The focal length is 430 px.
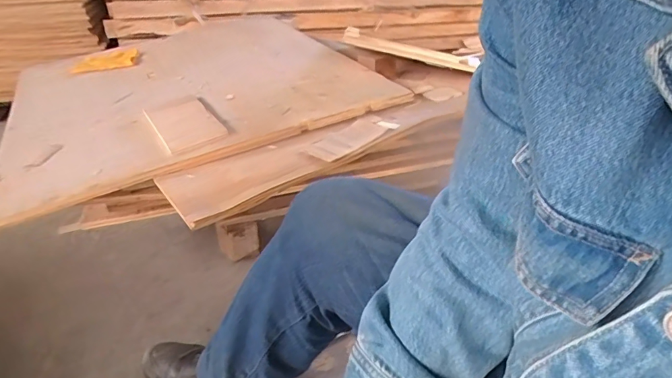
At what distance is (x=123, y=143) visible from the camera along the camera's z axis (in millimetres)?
1009

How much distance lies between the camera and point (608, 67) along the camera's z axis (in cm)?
19.1

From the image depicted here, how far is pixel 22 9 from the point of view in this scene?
172.6 centimetres

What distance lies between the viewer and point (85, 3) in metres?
1.844

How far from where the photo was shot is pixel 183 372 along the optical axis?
769 millimetres

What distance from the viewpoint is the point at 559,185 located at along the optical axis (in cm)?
20.7

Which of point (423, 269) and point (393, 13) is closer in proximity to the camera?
point (423, 269)

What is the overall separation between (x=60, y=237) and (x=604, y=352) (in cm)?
140.6

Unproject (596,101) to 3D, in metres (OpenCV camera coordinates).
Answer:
(0.116, -0.039, 0.194)

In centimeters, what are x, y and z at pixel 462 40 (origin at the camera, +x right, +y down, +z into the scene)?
(77.8, -92.0, 267.5)

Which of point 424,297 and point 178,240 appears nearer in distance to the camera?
point 424,297

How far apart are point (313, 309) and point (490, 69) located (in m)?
0.384

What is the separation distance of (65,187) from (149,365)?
38.2cm

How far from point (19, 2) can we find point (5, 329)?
139.4 centimetres

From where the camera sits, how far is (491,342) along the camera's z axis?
0.375m

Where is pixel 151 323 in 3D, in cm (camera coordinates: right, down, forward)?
(-41.8, 30.4, 98.5)

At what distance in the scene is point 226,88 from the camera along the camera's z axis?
1.280m

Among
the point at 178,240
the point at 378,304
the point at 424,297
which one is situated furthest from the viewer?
the point at 178,240

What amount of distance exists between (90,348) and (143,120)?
1.735 feet

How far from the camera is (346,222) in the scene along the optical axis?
52.0cm

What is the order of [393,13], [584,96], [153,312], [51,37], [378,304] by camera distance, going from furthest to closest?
1. [393,13]
2. [51,37]
3. [153,312]
4. [378,304]
5. [584,96]

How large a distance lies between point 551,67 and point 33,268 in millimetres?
1328

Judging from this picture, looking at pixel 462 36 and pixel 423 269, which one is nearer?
pixel 423 269
